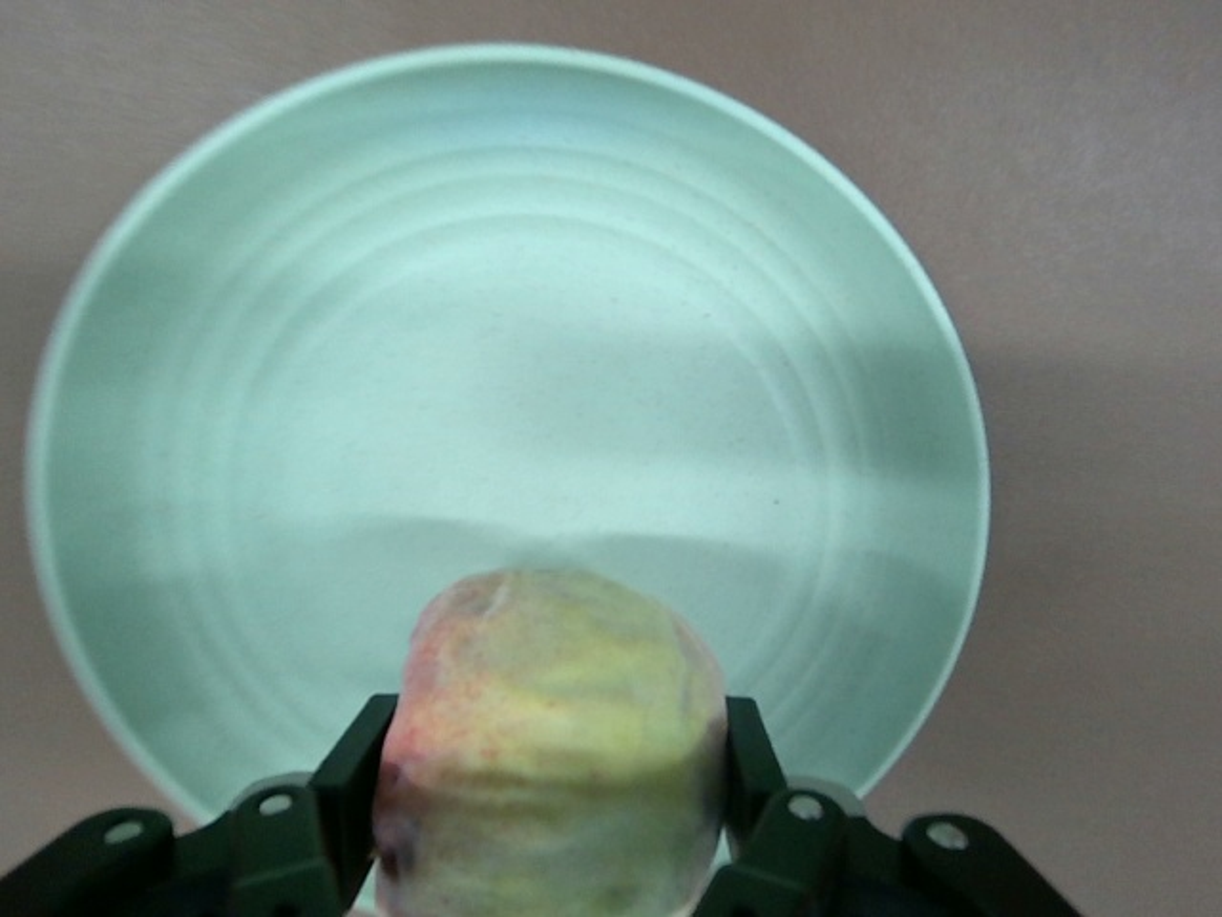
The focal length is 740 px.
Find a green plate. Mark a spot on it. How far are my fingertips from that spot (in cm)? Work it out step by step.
Where the fingertips would meet: at (567, 730), depth ≈ 16.4 cm
Green plate: at (482, 306), depth ≈ 18.3 cm
Ahead = object depth - fingertip depth = 18.3 - 16.4 = 1.9 cm
Right of the fingertips ≈ -2.2 cm
Down from the fingertips ≈ -9.8 cm
Distance = √(ahead² + right² + down²) = √(1.9² + (-2.2)² + (-9.8)²) = 10.2 cm
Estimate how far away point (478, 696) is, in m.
0.125
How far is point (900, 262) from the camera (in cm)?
16.5
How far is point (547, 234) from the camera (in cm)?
17.7
